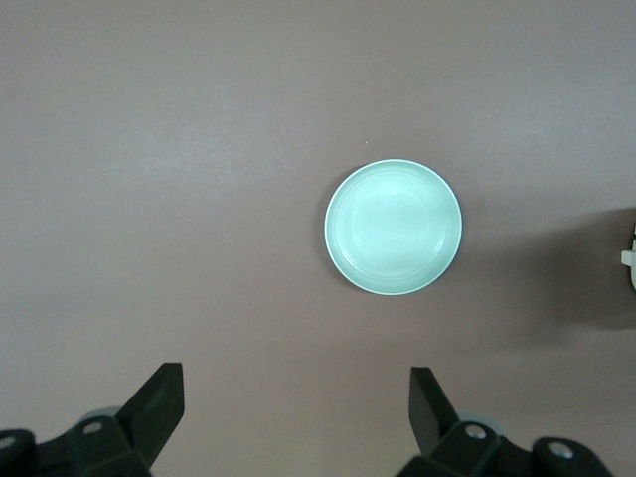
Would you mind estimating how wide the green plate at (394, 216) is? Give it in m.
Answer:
0.183 metres
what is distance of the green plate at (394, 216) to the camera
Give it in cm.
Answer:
53.5 centimetres
